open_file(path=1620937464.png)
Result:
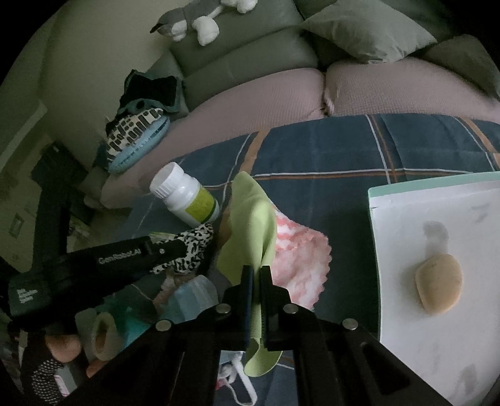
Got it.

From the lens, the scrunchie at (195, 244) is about 21 centimetres away.
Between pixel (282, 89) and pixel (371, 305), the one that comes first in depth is pixel (371, 305).
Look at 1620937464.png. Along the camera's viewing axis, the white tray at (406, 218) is 15 centimetres out.
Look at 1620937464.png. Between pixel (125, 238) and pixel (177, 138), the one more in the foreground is pixel (125, 238).
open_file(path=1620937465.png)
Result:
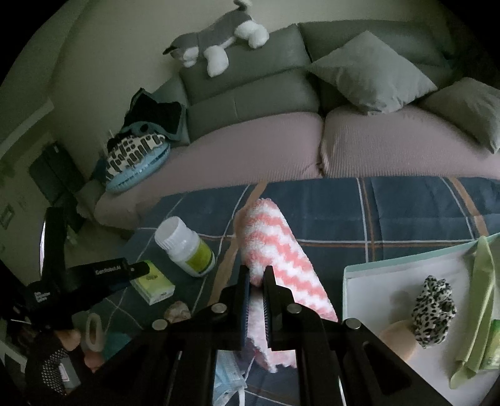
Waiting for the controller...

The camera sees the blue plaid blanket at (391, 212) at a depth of 24 centimetres.
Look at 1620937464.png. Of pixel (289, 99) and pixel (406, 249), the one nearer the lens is pixel (406, 249).
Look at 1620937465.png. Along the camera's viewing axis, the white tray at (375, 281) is 19 centimetres out.
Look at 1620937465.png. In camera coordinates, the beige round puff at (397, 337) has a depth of 12 centimetres.
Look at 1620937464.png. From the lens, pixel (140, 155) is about 82 centimetres away.
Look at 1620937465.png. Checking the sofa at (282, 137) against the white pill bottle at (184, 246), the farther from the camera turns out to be the sofa.
